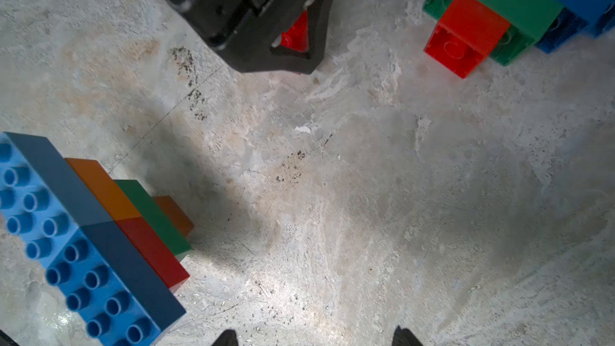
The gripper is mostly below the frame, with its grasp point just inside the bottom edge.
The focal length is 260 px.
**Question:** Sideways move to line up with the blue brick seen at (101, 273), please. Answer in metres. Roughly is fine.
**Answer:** 0.10 metres left to line up with the blue brick seen at (101, 273).

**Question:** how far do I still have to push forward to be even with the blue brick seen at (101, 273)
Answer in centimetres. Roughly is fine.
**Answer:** 3 centimetres forward.

